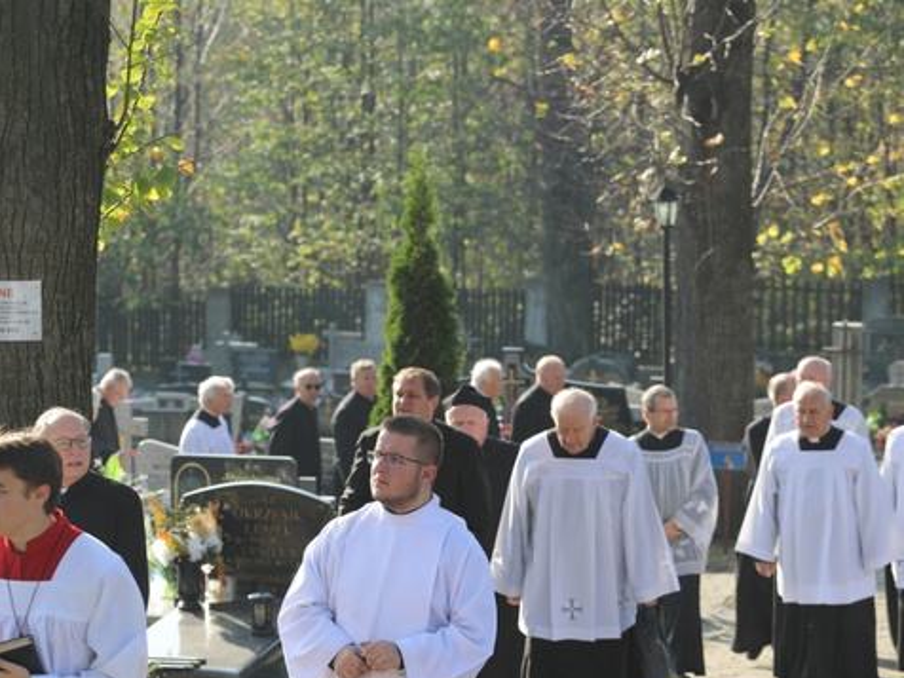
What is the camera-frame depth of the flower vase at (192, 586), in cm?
1369.5
